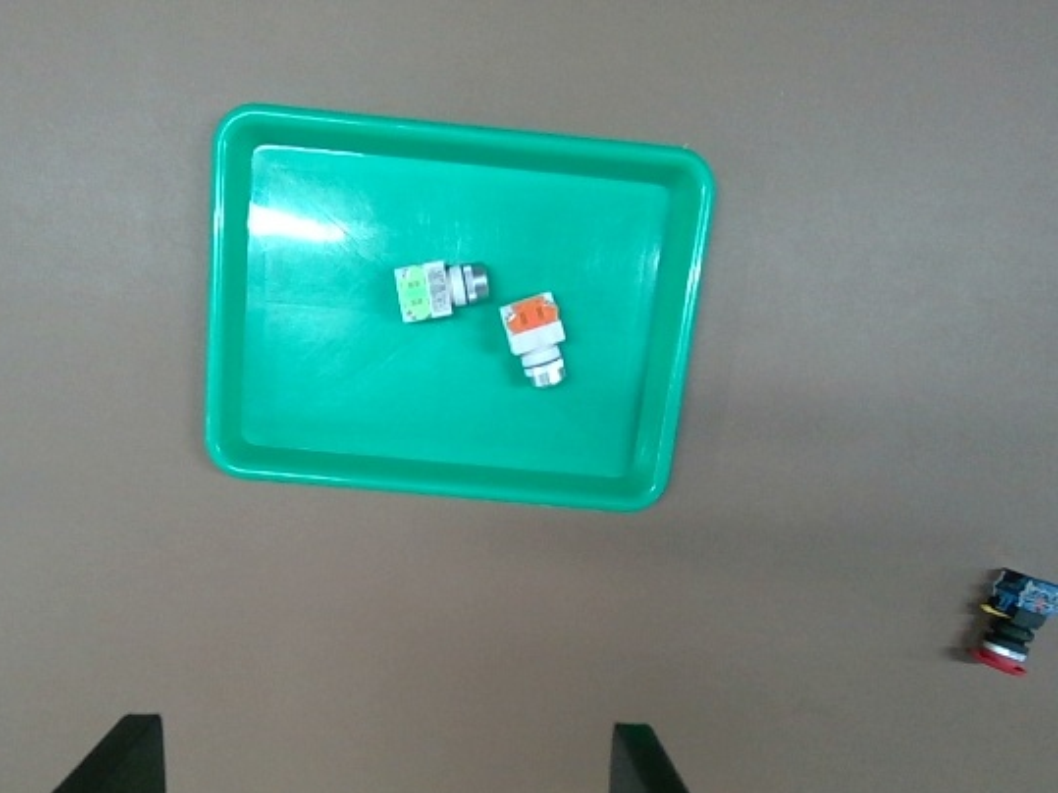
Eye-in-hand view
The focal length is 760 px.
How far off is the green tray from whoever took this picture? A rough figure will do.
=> 56cm
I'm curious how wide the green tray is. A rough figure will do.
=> 33cm
